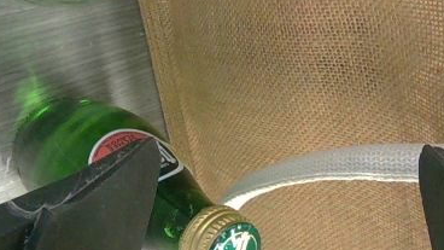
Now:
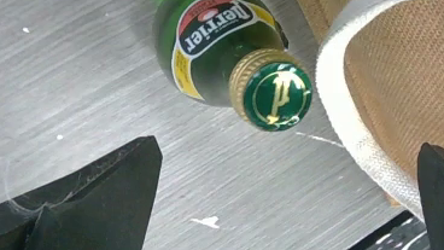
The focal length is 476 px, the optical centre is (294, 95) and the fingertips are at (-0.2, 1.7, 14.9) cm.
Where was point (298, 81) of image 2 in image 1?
[253, 241]
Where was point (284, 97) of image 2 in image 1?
out of view
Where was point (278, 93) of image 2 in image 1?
out of view
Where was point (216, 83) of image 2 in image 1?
[153, 233]
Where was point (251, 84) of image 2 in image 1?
[216, 242]
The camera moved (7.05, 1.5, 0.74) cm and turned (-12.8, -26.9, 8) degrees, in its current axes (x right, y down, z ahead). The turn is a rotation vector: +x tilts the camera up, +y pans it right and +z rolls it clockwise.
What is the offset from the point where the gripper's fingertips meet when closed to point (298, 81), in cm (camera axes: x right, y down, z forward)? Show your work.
Same point in image 1: (253, 241)
Lens distortion: small
Without the rotation = (253, 241) rotated by (12.8, 26.9, -8) degrees = (498, 124)
Shift in x = 498 - 298 = 200 px
Pixels from centre = 498 - 294 = 204 px
Depth = (focal length · move right - pixels from centre · move ahead) / shift = (476 · 7.05 - 204 · 0.74) / 200 = (3355.8 - 150.96) / 200 = 3204.84 / 200 = 16.0 cm
Right of the camera = (x - centre x) · depth / focal length = (298 - 294) · 16.0 / 476 = 0.1 cm
Down from the camera = (y - centre y) · depth / focal length = (81 - 95) · 16.0 / 476 = -0.5 cm
Offset = (right, down, depth) - fingertips = (0.1, -0.5, 16.0) - (-0.2, 1.7, 14.9) = (0.3, -2.2, 1.1) cm
Between the fingers? no
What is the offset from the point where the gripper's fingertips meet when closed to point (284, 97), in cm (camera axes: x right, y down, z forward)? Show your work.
Same point in image 1: out of view, so can't triangulate
Depth ≈ 16.0 cm
Right of the camera = (x - centre x) · depth / focal length = (284 - 294) · 16.0 / 476 = -0.3 cm
Down from the camera = (y - centre y) · depth / focal length = (97 - 95) · 16.0 / 476 = 0.1 cm
Offset = (right, down, depth) - fingertips = (-0.3, 0.1, 16.0) - (-0.2, 1.7, 14.9) = (-0.1, -1.6, 1.1) cm
Between the fingers? no
